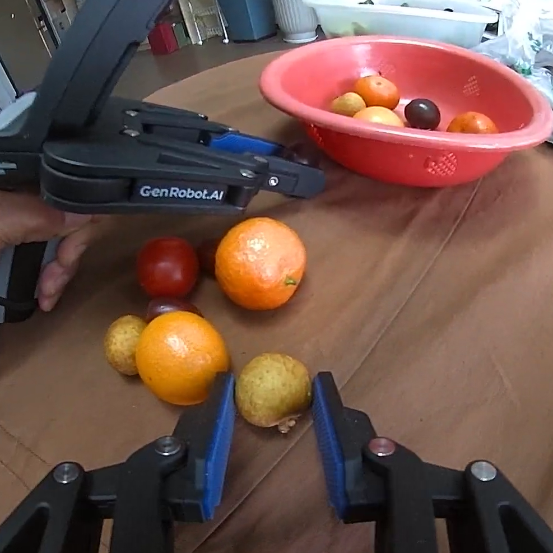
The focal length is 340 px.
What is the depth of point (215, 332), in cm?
13.1
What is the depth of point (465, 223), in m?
0.166
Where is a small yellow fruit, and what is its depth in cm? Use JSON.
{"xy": [120, 342], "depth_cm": 13.6}
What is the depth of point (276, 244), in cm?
13.7
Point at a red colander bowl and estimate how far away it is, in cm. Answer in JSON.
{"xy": [300, 82], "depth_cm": 21.5}
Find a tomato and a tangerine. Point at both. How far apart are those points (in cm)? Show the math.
Tomato: at (166, 261), depth: about 15.3 cm
Tangerine: at (260, 259), depth: about 13.4 cm
Difference in the image plane: about 4.4 cm
Depth difference = 15.3 - 13.4 = 1.9 cm
Distance = sqrt(difference in the image plane^2 + depth difference^2) = sqrt(4.4^2 + 1.9^2) = 4.8 cm
